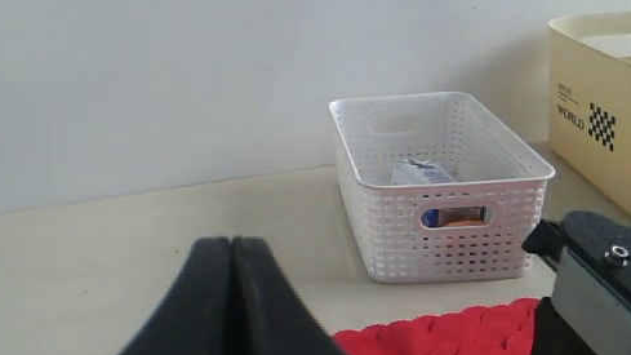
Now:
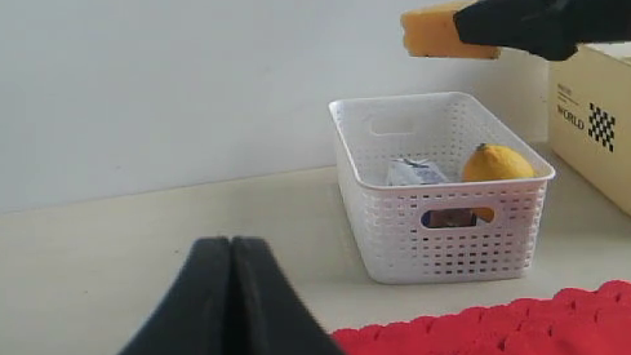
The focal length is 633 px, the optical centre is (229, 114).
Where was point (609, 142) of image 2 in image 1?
[610, 142]
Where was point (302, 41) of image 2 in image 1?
[302, 41]
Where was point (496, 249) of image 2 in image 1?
[496, 249]
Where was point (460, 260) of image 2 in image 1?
[460, 259]
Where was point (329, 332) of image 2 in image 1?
[331, 333]
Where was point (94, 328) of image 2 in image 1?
[94, 329]
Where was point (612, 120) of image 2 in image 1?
[612, 120]
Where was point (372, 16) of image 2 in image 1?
[372, 15]
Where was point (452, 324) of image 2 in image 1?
[453, 324]
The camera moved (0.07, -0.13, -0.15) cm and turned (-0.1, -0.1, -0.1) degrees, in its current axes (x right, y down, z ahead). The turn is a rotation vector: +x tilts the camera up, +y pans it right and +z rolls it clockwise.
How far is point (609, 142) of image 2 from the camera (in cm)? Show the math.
Same point in image 1: (610, 142)
Lens distortion: small
Corrected for the turn = (610, 142) rotated by (0.1, 0.1, 0.1) degrees = (611, 142)
Shift in x = 611 - 609 = 2 px, too small to triangulate
Depth by eye ≈ 51.3 cm
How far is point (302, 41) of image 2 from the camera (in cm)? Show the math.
Same point in image 1: (302, 41)
Lens distortion: small
Corrected for the turn = (302, 41) rotated by (0.1, 0.1, 0.1) degrees = (303, 40)
Shift in x = 303 - 302 = 1 px, too small to triangulate
Depth by eye ≈ 59.5 cm
